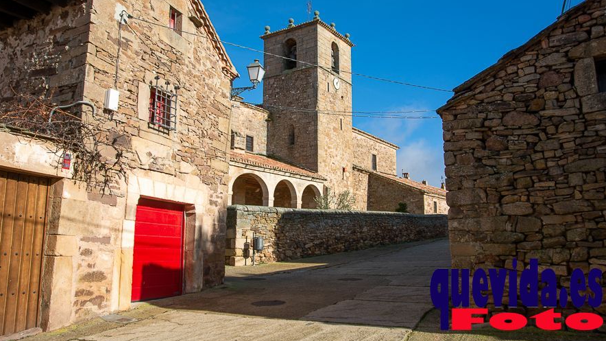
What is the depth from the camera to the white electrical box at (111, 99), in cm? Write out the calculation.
Edges: (113, 88), (110, 111)
Real size across the view ≈ 36.9 cm
Apparent size = sqrt((113 - 110)^2 + (111 - 88)^2) = 23 px
Focal length ≈ 440 px
Depth = focal length * real size / apparent size = 440 * 36.9 / 23 = 705.9 cm
